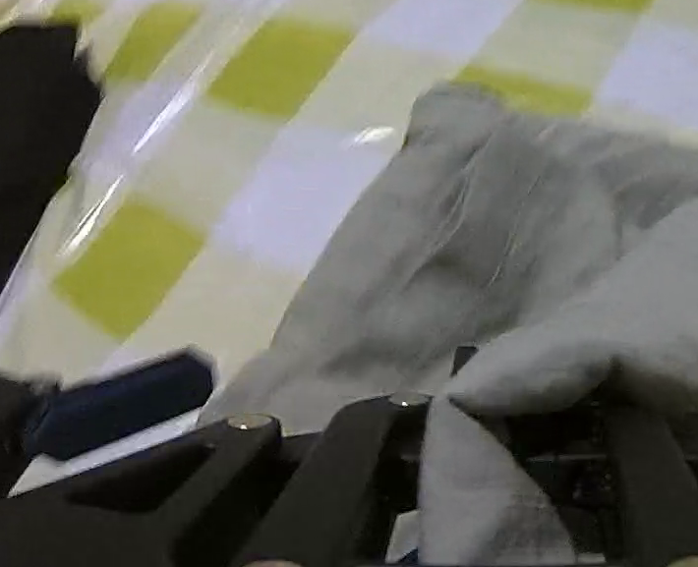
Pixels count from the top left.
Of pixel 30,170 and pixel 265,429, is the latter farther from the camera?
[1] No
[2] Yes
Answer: [1] No
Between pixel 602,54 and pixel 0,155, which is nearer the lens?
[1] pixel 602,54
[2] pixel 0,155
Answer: [1] pixel 602,54
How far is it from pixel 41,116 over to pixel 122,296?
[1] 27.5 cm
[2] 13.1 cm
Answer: [2] 13.1 cm
